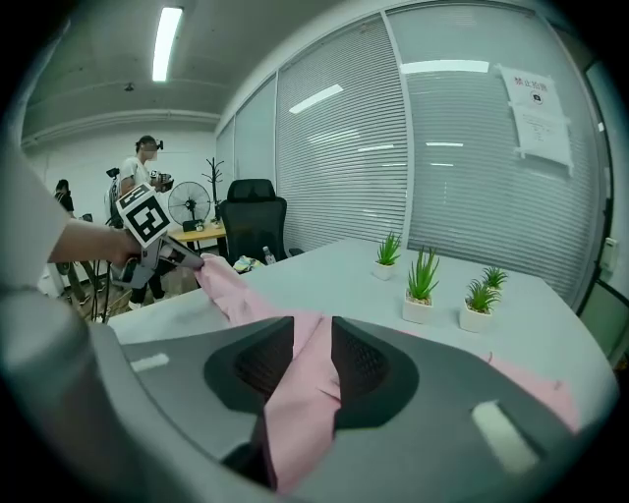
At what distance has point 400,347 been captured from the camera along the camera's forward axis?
0.06 meters

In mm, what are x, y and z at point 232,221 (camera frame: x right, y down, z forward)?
(-616, -189, 1035)

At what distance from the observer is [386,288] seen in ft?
1.13

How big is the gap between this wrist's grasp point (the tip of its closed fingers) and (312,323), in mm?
128

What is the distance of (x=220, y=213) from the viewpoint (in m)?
1.02

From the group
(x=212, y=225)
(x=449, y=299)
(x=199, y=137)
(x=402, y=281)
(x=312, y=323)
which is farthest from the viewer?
(x=199, y=137)

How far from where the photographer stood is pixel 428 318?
0.744 ft

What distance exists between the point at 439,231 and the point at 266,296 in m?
0.77

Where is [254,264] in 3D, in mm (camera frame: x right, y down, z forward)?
(-455, 138, 1078)

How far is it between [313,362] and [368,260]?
428 millimetres

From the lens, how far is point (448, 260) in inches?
18.92

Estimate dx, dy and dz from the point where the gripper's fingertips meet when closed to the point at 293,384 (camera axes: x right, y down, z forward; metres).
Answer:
(-0.015, 0.092, 0.015)

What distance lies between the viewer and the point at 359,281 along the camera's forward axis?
383 mm

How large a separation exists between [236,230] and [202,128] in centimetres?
298.6

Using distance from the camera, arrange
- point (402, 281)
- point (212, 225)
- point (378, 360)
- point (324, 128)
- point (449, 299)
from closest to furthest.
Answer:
point (378, 360) → point (449, 299) → point (402, 281) → point (324, 128) → point (212, 225)

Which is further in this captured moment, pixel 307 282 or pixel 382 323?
pixel 307 282

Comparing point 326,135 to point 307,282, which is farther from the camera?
point 326,135

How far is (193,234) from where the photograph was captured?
1107mm

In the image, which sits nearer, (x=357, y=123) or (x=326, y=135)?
(x=357, y=123)

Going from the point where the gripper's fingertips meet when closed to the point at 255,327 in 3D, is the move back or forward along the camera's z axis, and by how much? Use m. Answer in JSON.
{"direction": "back", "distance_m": 0.022}

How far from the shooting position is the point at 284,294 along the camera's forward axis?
0.33m

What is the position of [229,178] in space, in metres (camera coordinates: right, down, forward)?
(-1.346, -1.087, 2.065)

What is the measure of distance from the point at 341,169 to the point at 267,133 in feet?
3.25

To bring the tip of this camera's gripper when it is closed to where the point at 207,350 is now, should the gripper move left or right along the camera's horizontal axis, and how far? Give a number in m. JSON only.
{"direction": "left", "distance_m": 0.043}

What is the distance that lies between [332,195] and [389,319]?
832 mm

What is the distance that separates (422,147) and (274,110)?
4.290 ft

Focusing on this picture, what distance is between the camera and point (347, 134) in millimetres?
752
